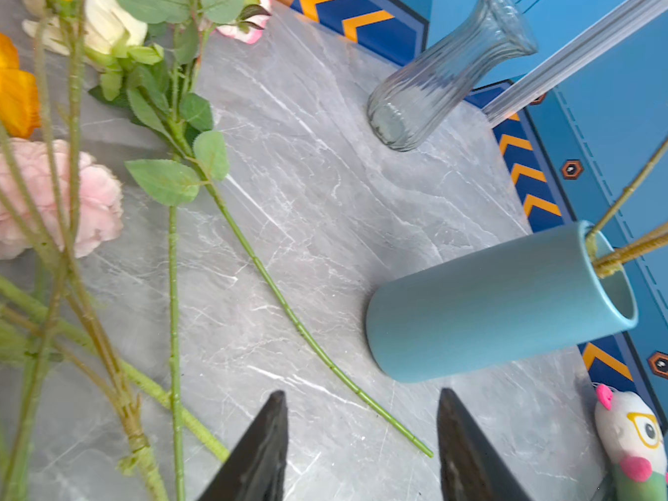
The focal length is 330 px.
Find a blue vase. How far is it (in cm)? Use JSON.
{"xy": [493, 306], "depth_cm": 24.9}
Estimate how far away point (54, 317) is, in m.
0.172
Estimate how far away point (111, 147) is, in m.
0.261
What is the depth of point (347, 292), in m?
0.354
